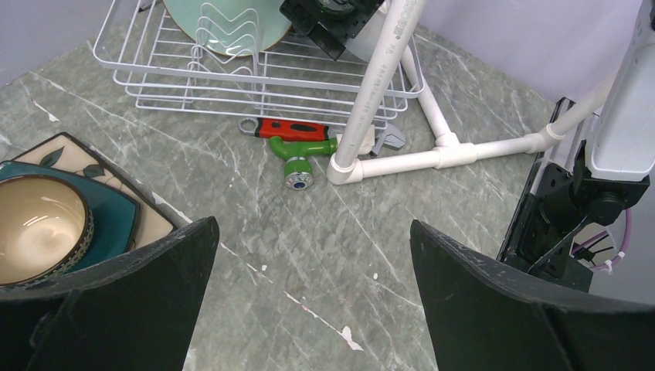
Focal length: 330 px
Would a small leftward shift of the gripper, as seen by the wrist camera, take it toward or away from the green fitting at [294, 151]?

Toward

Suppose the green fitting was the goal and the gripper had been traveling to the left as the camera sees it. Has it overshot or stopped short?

Stopped short

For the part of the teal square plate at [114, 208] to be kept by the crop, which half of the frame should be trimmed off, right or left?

Right

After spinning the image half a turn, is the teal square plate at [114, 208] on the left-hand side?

No

